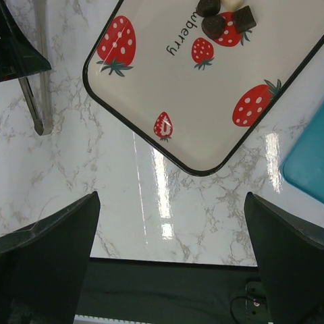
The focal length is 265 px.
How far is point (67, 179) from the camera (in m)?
0.473
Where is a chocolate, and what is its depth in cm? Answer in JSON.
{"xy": [213, 25], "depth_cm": 35.4}
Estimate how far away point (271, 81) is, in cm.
35.9
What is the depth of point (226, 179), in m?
0.401
